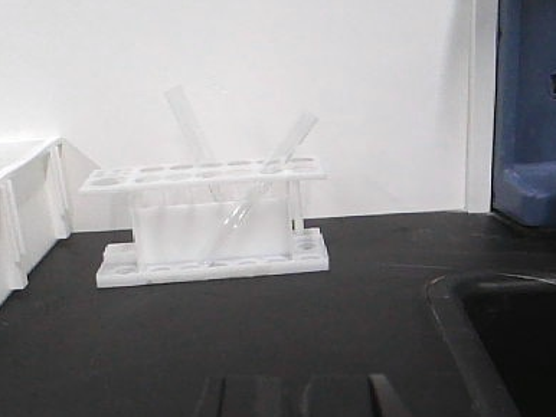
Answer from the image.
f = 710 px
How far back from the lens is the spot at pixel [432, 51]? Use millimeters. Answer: 783 mm.
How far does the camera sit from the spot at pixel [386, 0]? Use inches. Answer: 30.3 in.
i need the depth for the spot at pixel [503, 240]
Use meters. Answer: 0.722 m.
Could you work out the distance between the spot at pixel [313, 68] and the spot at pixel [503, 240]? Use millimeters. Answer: 274 mm.
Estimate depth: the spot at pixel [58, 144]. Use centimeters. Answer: 80.1 cm.
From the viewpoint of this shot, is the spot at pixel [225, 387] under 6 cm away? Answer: No.
